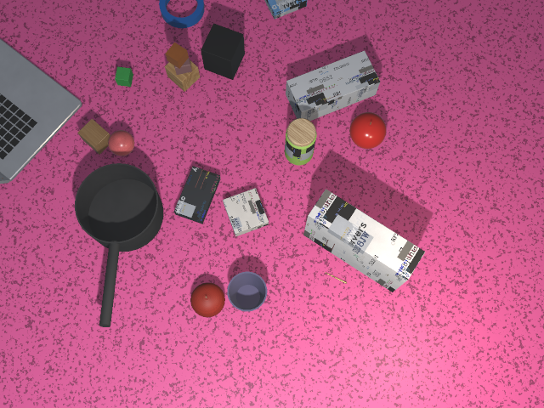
Prompt: What is the depth value of the pot @ (118, 217)?
Response: 4.9 ft

Prompt: At what distance from the camera does the ball @ (121, 143) appear?
Response: 4.9 ft

Prompt: Q: distance between the pot @ (118, 217) and the ball @ (121, 143)?
Response: 0.5 ft

Prompt: Find the depth of point (355, 182).
Response: 5.0 ft

Prompt: Roughly how far is point (345, 240) from the box @ (197, 195) in the actual scene?
Response: 1.2 ft

